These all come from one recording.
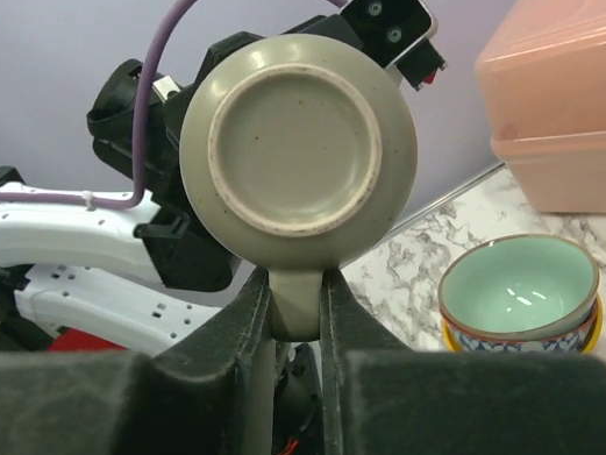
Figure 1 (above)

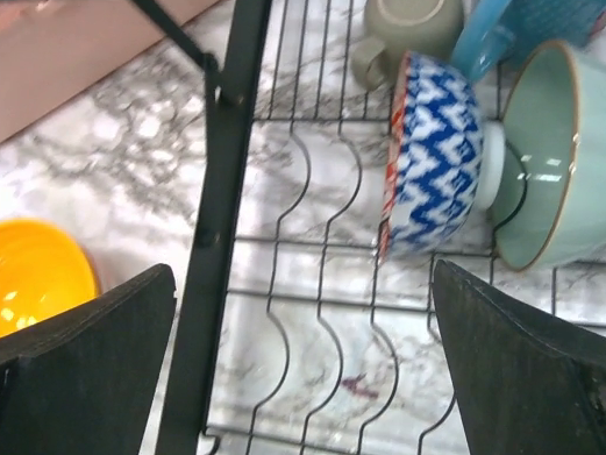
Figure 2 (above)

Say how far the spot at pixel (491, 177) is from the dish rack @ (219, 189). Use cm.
17
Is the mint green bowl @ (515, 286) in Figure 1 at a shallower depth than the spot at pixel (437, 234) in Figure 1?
yes
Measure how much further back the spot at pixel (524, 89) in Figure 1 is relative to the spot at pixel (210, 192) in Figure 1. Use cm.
32
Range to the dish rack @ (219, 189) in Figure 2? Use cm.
30
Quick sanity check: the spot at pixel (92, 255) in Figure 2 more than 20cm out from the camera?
yes
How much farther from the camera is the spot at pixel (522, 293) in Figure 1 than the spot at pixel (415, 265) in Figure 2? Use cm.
7
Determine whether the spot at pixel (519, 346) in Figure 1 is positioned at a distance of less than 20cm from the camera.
no
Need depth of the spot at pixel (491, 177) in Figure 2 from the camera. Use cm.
23
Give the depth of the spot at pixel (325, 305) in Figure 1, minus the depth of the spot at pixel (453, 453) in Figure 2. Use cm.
-18
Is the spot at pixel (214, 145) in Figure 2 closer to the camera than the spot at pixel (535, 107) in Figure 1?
yes
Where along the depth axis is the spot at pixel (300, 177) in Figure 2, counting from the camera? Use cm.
35
